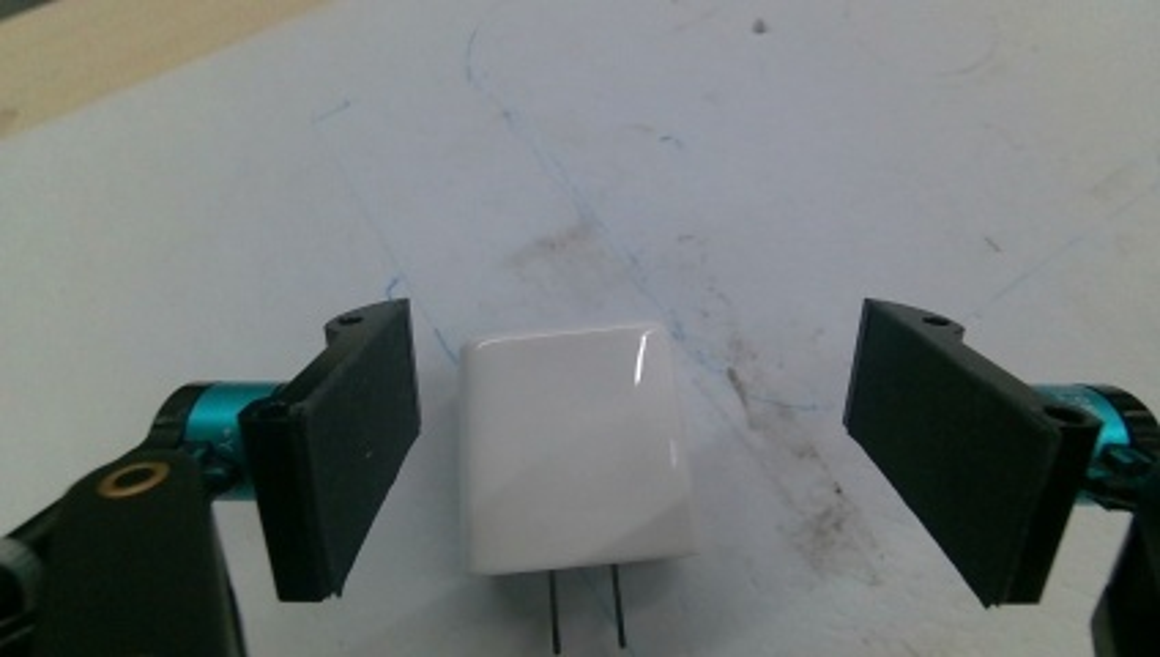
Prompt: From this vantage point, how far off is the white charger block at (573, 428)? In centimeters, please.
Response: I'd say 12.0 cm.

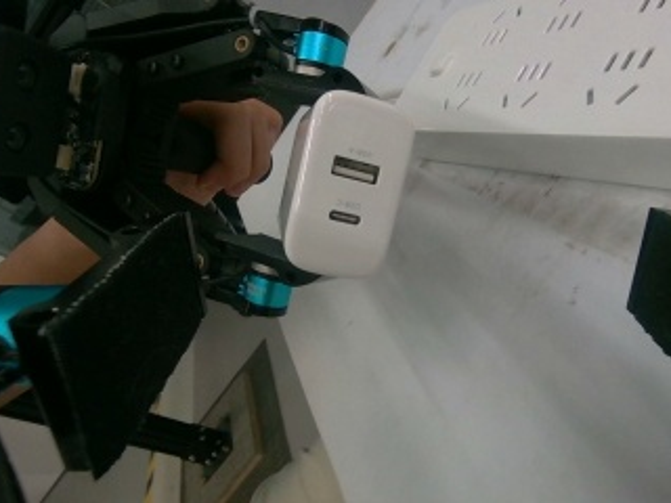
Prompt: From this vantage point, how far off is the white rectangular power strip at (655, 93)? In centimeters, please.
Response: I'd say 13.7 cm.

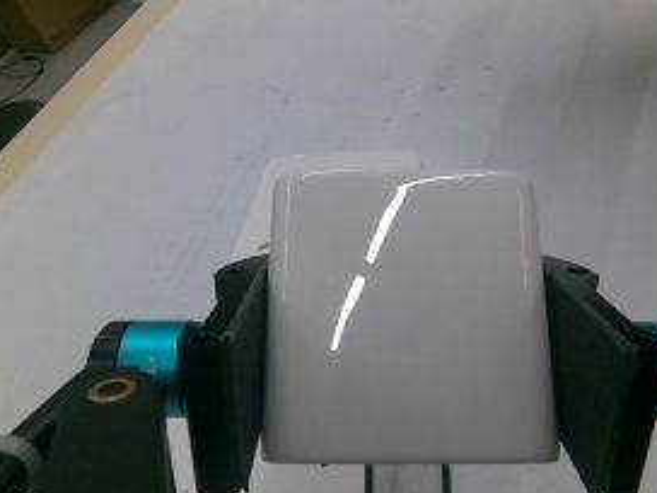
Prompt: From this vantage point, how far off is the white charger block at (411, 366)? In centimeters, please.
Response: I'd say 9.1 cm.

